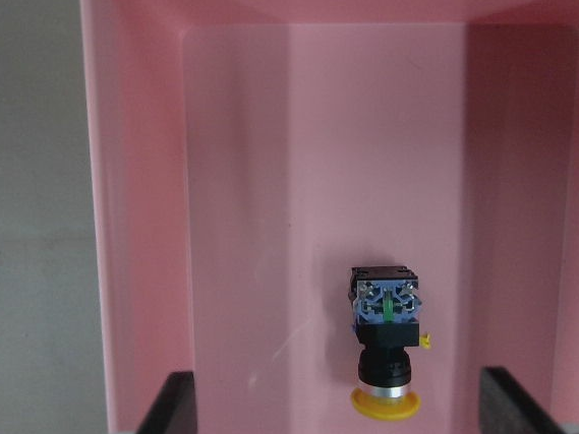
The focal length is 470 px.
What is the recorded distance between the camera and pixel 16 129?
0.27 m

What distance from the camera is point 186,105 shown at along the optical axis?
260 mm

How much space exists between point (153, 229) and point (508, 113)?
0.20 metres

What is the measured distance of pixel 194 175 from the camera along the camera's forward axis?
0.873ft

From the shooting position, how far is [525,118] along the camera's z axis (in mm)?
257

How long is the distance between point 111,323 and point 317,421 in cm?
16.1

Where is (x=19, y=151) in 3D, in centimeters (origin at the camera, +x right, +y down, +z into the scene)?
(-15.3, -3.7, 27.0)

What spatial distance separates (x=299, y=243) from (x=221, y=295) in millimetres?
55

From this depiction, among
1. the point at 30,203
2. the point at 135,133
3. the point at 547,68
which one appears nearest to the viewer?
the point at 135,133

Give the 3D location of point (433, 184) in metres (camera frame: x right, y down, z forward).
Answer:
(0.081, -0.018, 0.264)

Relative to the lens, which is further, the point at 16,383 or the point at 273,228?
the point at 16,383

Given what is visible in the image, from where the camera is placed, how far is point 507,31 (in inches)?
9.89

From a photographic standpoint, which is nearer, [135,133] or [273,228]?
[135,133]

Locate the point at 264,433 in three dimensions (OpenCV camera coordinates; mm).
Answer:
(-15, 132, 289)

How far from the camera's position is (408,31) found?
0.25m

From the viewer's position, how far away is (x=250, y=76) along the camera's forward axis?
0.26 meters

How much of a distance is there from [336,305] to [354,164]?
0.08 metres

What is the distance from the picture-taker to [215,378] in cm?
28.4

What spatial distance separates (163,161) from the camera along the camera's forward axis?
0.780ft

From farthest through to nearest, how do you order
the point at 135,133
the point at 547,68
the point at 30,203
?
1. the point at 30,203
2. the point at 547,68
3. the point at 135,133

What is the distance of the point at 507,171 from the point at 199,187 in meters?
0.17

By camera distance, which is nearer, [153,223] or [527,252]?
[153,223]

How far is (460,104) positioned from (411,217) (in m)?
0.07
